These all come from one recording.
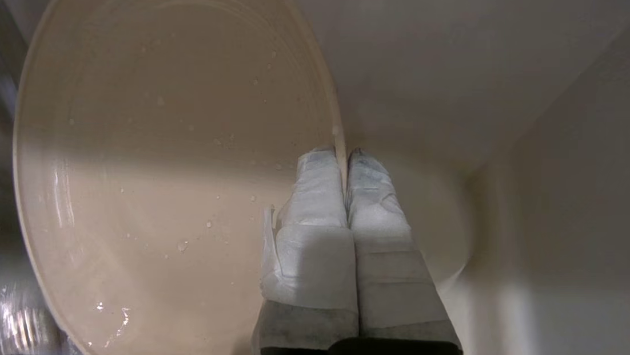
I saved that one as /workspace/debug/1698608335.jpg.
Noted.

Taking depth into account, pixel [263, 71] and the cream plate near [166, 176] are 7.2 cm apart.
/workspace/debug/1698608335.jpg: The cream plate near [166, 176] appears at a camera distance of 17.5 cm.
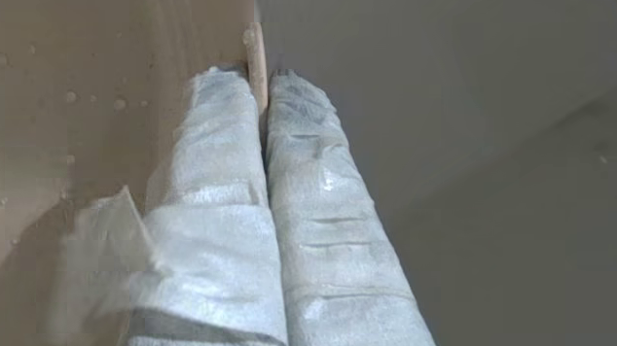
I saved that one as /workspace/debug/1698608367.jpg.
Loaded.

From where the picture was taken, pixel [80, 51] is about 15.4 cm away.
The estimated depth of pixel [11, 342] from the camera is 16.1 cm.
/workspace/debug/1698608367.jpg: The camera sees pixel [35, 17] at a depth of 15.3 cm.
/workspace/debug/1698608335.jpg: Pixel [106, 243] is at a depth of 17.5 cm.
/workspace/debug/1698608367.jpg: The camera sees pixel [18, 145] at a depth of 16.2 cm.
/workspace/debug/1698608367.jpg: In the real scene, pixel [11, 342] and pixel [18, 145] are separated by 5.3 cm, point to point.
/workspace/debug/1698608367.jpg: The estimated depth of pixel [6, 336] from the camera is 16.1 cm.
